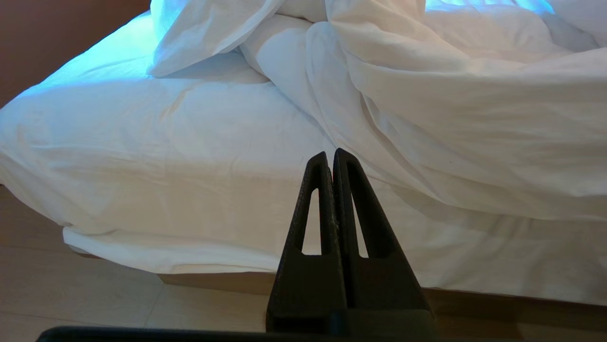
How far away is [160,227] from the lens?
1.905 feet

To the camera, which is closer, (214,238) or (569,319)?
(214,238)

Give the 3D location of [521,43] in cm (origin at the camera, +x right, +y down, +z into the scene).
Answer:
(40.6, -24.7, 57.5)

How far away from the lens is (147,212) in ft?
1.82

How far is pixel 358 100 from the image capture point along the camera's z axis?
14.85 inches

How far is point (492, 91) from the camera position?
0.23m

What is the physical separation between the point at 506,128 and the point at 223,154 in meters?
0.35

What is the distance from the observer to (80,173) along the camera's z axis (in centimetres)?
52.5

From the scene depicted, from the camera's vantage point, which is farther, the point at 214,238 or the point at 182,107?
the point at 214,238

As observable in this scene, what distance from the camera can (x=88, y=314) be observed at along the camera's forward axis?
2.801 feet

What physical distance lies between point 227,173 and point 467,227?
13.99 inches

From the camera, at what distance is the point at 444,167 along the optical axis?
0.33 meters

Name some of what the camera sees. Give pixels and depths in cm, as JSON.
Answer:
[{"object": "floor", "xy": [95, 303], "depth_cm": 87.3}, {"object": "duvet", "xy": [465, 104], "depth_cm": 24.9}]

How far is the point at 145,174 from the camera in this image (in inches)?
19.49

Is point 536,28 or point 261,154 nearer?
point 261,154

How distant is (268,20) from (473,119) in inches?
15.58

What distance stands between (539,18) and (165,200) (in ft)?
2.68

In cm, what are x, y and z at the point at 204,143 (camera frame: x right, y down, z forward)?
(-15.2, -5.0, 47.2)
